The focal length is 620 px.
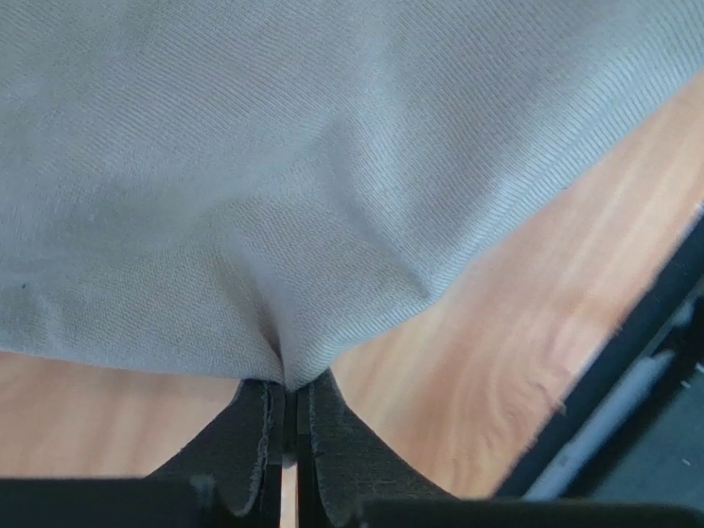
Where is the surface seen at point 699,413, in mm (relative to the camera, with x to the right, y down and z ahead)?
(114, 50, 210)

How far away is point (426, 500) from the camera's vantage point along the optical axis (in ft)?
0.106

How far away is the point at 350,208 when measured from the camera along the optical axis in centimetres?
13.2

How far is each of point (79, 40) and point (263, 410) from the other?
7.3cm

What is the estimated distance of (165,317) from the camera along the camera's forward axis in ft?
0.442

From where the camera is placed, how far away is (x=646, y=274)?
0.172m

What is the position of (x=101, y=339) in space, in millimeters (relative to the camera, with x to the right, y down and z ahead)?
(-57, 17, 135)

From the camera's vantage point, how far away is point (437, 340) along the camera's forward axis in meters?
0.167

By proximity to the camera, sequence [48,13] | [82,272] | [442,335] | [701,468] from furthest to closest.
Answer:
[701,468] → [442,335] → [82,272] → [48,13]

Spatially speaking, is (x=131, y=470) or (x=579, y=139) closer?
(x=579, y=139)

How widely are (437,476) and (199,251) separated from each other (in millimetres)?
116

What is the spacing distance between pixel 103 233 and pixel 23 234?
1.6 centimetres

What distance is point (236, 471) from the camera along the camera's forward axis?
0.248 ft

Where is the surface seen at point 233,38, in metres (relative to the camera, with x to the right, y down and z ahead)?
(-0.022, -0.041, 0.112)

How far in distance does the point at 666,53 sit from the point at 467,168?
1.74 inches

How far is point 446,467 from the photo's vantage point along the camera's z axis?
19.9cm

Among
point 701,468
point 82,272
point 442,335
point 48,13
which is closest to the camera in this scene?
point 48,13

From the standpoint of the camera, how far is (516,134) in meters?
0.127

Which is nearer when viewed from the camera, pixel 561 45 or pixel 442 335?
pixel 561 45

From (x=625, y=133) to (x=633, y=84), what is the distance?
0.011 m

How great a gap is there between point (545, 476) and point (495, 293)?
0.091 meters

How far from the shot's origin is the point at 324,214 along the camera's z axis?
13.2 cm
